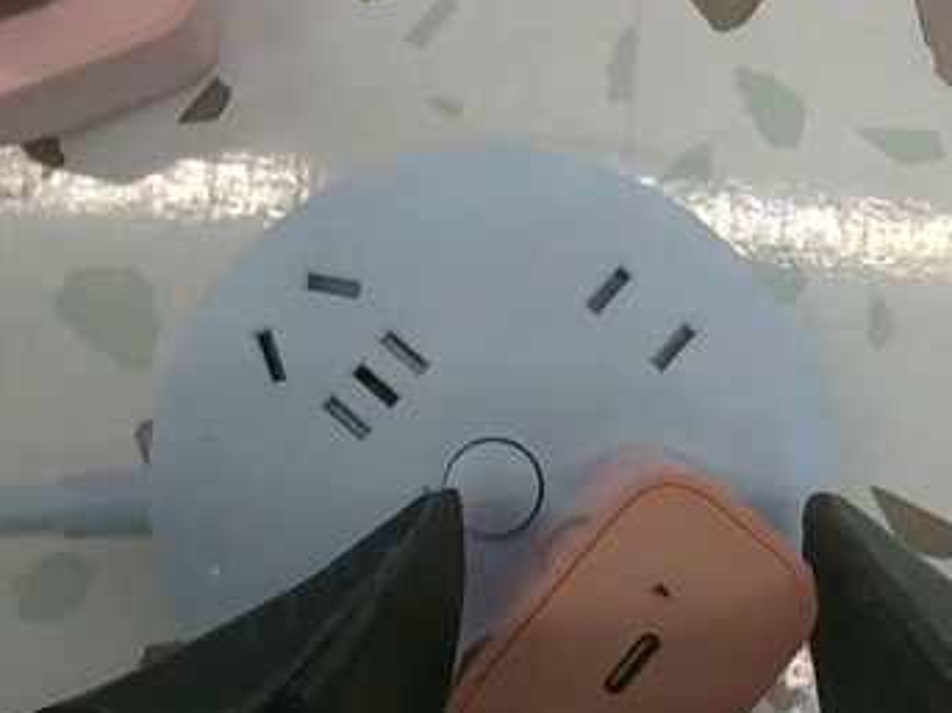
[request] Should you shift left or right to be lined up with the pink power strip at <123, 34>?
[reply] left
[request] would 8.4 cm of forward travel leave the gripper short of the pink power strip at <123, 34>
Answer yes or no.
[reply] no
